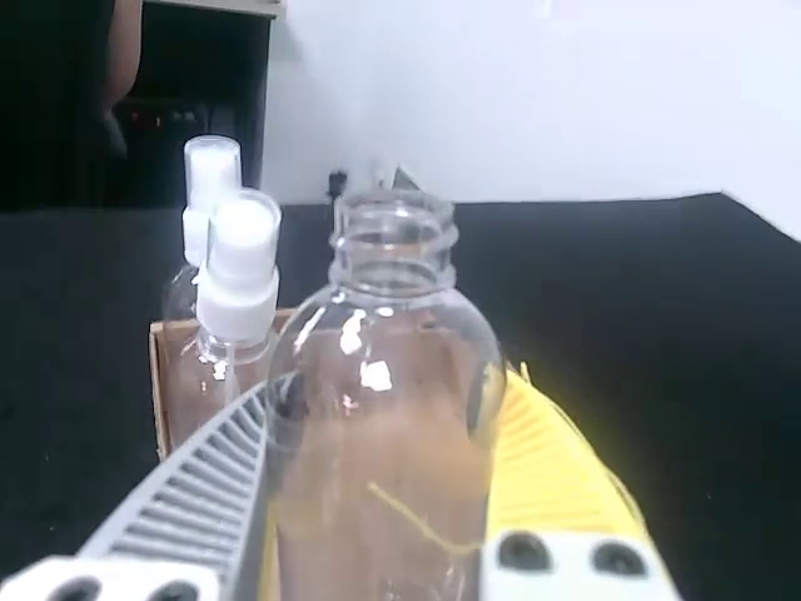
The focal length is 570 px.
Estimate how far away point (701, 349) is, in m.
0.434
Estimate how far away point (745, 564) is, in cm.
27.4
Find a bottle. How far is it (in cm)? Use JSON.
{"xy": [388, 378], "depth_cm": 9.2}
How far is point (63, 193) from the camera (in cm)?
66.7
